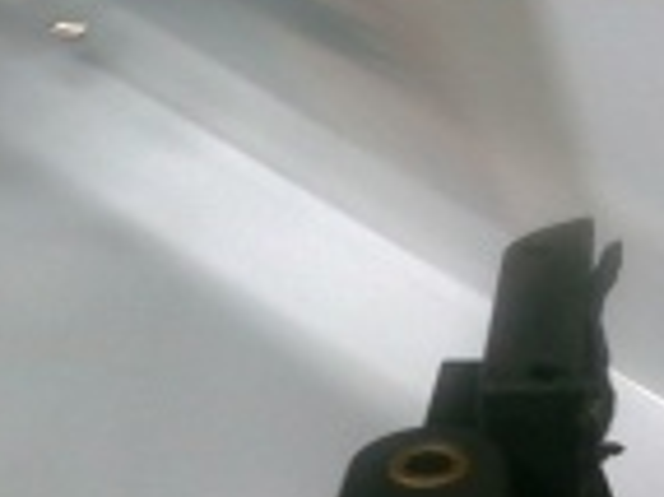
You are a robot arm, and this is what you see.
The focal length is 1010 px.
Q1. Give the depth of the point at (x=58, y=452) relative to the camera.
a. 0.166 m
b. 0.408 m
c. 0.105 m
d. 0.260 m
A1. d

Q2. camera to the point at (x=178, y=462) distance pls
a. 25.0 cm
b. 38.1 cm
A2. a

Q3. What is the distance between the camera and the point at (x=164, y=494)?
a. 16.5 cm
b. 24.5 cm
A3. b

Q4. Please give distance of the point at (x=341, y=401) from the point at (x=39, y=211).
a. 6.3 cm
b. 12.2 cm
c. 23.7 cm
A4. b

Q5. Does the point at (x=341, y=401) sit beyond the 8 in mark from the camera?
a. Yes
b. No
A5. a

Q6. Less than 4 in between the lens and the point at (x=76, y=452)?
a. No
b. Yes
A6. a

